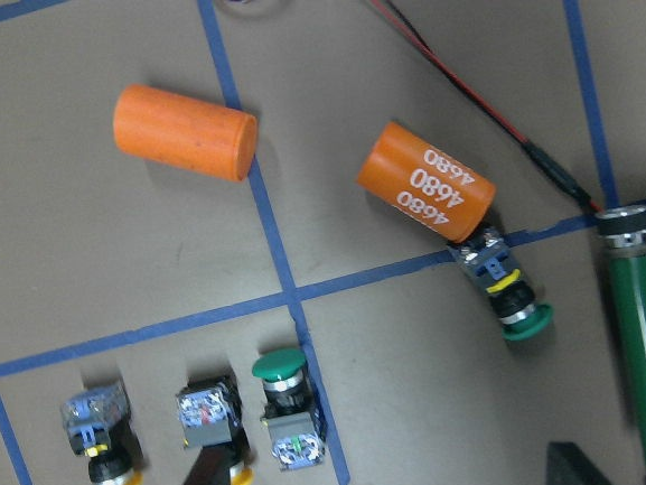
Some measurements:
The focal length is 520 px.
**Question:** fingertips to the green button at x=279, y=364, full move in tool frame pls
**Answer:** Left: 5.8 centimetres / down: 3.0 centimetres / forward: 19.6 centimetres.

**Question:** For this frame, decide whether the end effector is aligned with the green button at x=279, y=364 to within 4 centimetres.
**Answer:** No.

